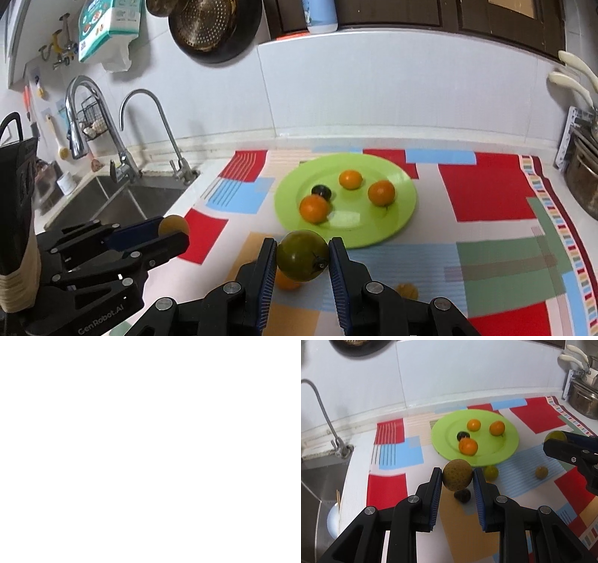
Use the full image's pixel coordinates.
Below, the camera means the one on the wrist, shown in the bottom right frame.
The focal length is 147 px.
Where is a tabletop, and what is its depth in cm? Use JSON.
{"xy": [359, 463], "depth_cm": 30.3}
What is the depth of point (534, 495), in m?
0.232
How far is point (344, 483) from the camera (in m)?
0.261
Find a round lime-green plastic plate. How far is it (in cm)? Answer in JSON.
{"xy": [506, 444], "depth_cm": 32.9}
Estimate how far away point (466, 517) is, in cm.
21.1
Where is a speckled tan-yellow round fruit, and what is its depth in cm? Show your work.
Location: (457, 473)
Opposite edges: (442, 475), (472, 475)
Apparent size = 472 - 442 = 30 px
Actual size ~ 2.3 cm
Distance = focal length * actual size / apparent size = 147 * 2.3 / 30 = 11.3 cm
